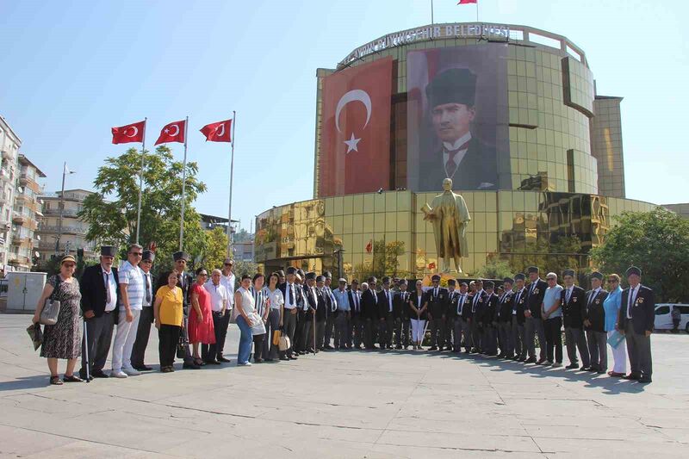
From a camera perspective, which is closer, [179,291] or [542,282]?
[179,291]

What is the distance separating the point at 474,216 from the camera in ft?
157

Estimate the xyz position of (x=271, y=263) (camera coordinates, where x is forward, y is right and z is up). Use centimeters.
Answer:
(5909, -786, -372)

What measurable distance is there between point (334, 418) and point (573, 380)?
5.54m

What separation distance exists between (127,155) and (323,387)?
3766cm

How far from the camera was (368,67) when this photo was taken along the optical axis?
5991 centimetres

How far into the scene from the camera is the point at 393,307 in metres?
15.8

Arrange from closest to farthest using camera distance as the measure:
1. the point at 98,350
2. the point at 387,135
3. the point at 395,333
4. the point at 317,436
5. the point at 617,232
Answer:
the point at 317,436 → the point at 98,350 → the point at 395,333 → the point at 617,232 → the point at 387,135

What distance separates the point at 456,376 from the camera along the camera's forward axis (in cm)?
964

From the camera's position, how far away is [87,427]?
5055 millimetres

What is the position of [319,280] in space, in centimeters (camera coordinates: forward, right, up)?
(1487, -67, -138)

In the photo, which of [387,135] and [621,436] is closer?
[621,436]

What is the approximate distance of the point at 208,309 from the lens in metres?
10.5

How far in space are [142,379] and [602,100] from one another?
7712 cm

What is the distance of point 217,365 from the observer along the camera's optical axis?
10703 mm

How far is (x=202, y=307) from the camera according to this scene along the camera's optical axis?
10367mm

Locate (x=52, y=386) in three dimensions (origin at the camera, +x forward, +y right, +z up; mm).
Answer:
(7219, -3845, -2067)

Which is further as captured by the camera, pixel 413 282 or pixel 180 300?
pixel 413 282

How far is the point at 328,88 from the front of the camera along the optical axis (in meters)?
62.5

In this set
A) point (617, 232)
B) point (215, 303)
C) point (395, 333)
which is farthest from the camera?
point (617, 232)

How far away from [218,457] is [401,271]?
145 feet

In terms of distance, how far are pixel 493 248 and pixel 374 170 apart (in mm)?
16131

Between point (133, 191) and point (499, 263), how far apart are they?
29.0 m
